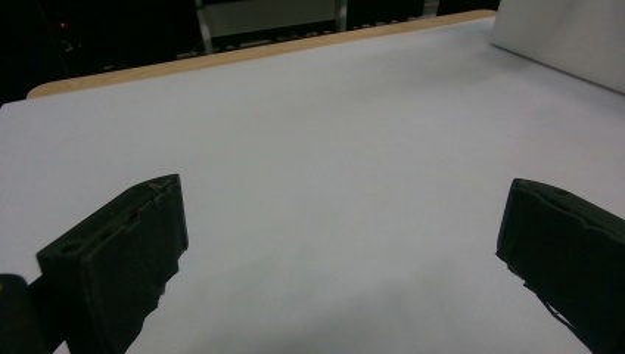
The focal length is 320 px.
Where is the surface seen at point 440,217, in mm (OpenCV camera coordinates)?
(83, 26, 209)

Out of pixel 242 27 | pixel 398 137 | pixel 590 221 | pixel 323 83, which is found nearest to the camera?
pixel 590 221

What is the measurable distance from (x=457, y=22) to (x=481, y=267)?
1.559 feet

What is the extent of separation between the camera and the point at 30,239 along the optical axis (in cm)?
19.8

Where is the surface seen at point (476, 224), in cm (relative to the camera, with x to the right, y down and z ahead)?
(10.5, 3.0, 20.3)

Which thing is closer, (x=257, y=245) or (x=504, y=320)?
(x=504, y=320)

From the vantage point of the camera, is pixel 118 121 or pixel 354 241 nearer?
pixel 354 241

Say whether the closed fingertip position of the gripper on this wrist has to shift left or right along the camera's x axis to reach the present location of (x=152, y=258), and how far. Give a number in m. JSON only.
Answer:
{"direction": "left", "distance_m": 0.047}

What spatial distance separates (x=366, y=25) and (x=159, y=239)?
2.597 metres

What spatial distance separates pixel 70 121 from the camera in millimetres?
302

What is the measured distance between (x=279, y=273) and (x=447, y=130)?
0.198 metres

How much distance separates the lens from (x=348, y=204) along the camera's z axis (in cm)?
21.8

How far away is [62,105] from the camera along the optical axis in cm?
32.5

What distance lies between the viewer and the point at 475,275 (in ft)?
0.580

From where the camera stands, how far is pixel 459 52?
1.389 ft

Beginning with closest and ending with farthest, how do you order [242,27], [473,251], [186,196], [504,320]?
1. [504,320]
2. [473,251]
3. [186,196]
4. [242,27]

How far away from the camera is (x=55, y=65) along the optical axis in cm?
112.2

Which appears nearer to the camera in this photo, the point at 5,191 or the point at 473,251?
the point at 473,251

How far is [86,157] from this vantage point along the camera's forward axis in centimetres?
26.0

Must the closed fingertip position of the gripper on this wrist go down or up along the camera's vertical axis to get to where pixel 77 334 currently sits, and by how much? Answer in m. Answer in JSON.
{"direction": "down", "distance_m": 0.022}

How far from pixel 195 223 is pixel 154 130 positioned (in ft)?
0.425

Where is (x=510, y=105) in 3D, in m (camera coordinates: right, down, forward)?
(0.197, -0.072, 0.316)

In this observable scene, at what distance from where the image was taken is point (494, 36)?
42.7cm

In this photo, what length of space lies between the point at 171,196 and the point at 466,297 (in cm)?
15.6

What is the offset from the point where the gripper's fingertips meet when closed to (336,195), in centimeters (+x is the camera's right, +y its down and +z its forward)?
(0.7, 0.5, 11.1)

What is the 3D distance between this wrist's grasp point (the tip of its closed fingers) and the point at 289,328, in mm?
82

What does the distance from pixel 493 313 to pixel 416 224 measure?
0.207 ft
